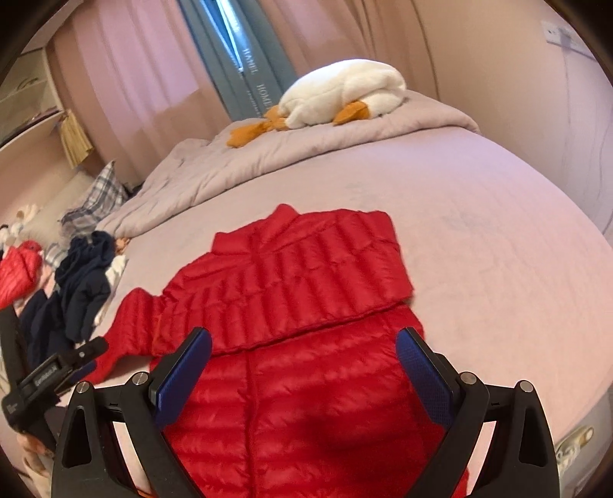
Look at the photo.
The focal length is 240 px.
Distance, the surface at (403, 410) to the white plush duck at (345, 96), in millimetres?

Straight line: 825 millimetres.

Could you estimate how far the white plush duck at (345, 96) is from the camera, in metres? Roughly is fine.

It's 0.63 metres away.

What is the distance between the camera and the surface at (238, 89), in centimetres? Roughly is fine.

Roughly 105 centimetres from the viewpoint.

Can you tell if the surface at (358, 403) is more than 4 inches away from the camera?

yes

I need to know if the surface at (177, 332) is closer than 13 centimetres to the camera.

no

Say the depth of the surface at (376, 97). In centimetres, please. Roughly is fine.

63 centimetres.

